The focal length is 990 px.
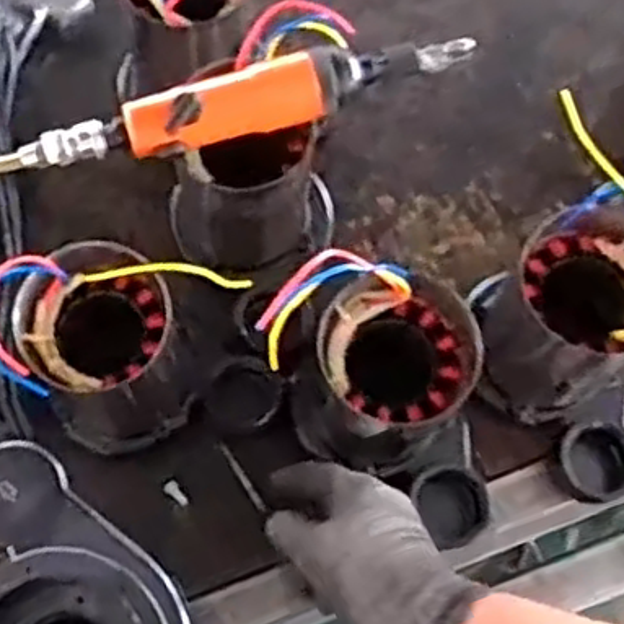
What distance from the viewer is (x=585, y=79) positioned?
2.727 ft

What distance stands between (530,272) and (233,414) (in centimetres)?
22.7

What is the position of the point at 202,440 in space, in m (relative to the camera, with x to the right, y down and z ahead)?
(-0.079, 0.093, 0.710)

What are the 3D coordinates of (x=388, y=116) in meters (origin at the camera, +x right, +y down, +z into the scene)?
(0.060, -0.159, 0.818)

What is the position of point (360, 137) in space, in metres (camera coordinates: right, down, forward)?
(0.037, -0.139, 0.796)

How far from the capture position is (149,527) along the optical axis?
704 millimetres

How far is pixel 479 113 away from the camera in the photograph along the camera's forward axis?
822 mm

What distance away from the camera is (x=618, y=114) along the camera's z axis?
0.727 m

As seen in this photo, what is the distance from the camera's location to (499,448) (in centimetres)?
74.6

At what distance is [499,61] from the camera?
0.844 meters

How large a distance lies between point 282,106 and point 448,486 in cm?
29.4

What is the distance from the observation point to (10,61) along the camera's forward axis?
768mm

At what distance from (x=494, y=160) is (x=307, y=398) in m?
0.262

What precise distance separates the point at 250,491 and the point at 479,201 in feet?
0.957

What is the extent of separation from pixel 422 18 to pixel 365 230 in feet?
0.655

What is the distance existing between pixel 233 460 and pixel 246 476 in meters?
0.015

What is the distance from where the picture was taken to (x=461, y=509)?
70.7cm

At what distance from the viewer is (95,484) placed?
2.290ft
